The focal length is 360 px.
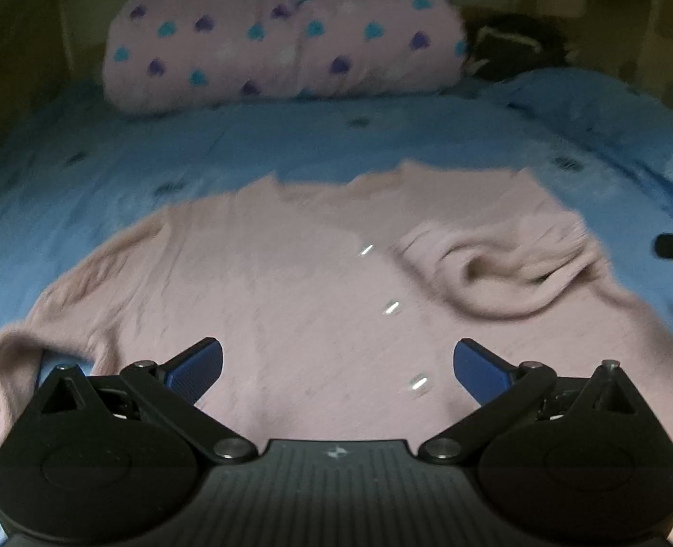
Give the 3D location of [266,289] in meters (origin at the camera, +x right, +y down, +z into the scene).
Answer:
(-0.054, 0.013, 0.275)

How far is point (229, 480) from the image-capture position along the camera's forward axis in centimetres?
5.2

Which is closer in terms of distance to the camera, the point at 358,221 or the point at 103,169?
the point at 358,221

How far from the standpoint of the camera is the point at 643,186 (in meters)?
0.401

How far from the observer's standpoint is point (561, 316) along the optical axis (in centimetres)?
23.7

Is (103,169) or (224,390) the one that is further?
(103,169)

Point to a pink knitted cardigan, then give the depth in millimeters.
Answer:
[292, 273], 288 millimeters

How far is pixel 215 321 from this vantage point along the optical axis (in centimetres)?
25.1

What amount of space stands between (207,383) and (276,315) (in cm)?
13.2

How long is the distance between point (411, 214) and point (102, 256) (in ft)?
0.995

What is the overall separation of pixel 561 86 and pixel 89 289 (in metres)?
0.941

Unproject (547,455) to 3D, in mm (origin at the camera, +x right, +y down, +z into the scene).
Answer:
(39, 34, 51)

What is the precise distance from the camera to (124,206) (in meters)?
0.400

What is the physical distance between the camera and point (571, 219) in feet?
0.817

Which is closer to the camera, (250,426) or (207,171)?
(250,426)

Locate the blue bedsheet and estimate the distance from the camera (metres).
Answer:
(292, 150), 0.505 metres

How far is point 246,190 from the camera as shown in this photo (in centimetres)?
38.1

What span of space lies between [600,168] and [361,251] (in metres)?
0.459

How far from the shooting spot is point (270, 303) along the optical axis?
264 millimetres
